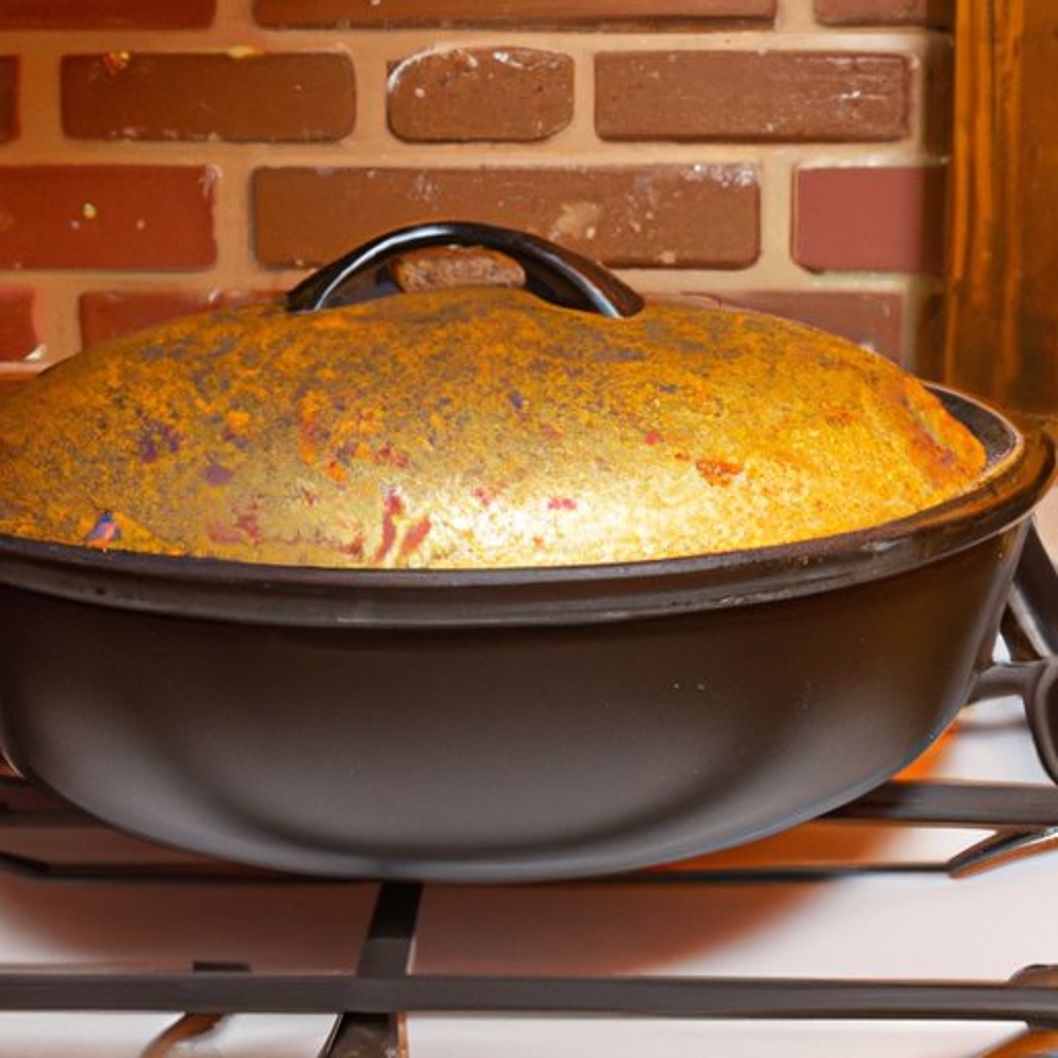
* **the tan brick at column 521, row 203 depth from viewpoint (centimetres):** 81.9
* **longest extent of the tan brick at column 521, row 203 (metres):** 0.228
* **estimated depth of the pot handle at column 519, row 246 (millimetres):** 496
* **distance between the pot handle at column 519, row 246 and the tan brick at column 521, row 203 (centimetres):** 33.0
